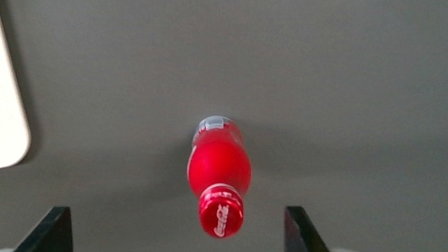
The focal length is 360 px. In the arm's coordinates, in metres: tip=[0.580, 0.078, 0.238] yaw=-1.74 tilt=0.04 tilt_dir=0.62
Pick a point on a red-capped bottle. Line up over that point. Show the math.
Red-capped bottle: pixel (218, 170)
Spot straight below the gripper: (195, 114)
Error right in the picture ≈ 0.021 m
Error up in the picture ≈ -0.015 m
Picture right, in the arm's axes = (cos(yaw), sin(yaw)) = (cos(-1.74), sin(-1.74)) = (-0.168, -0.986)
Picture up, in the arm's axes = (-sin(yaw), cos(yaw)) = (0.986, -0.168)
Move = error right * picture right + error up * picture up = 0.021 * (-0.168, -0.986) + (-0.015) * (0.986, -0.168) = (-0.018, -0.018) m
New position = tip + move = (0.580, 0.078) + (-0.018, -0.018) = (0.562, 0.060) m
Distance to move = sqrt((-0.018)^2 + (-0.018)^2) = 0.025 m
Lined up before moving (within 0.02 m)? 0.025 >= 0.02, so no
